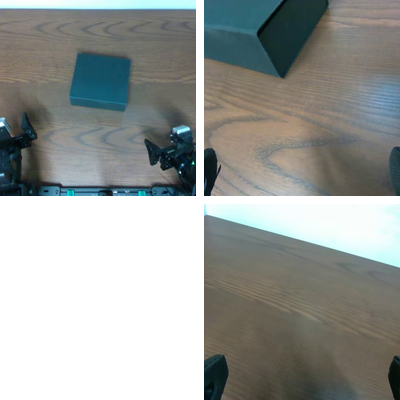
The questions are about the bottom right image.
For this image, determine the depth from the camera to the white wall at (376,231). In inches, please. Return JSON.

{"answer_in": 21.2}

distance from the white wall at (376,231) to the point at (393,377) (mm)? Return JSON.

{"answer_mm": 549}

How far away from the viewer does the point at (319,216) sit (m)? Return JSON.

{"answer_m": 0.565}

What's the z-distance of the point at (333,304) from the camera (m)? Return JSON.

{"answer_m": 0.376}

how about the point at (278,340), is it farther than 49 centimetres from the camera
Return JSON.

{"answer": false}

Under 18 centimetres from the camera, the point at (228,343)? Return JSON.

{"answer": false}

